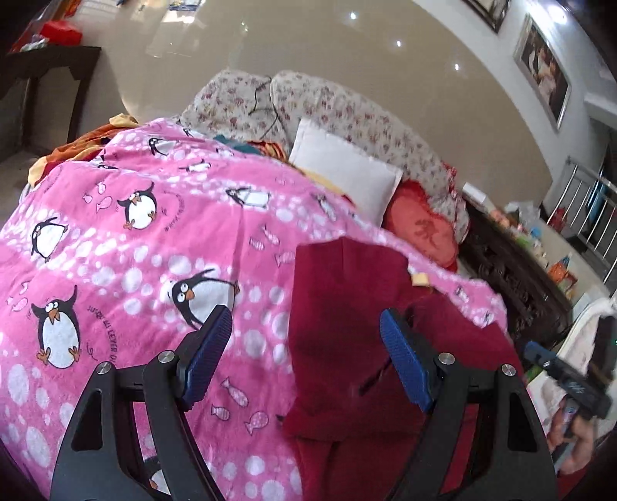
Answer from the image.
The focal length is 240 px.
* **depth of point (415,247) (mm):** 797
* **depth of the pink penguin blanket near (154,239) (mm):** 167
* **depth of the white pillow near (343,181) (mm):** 696
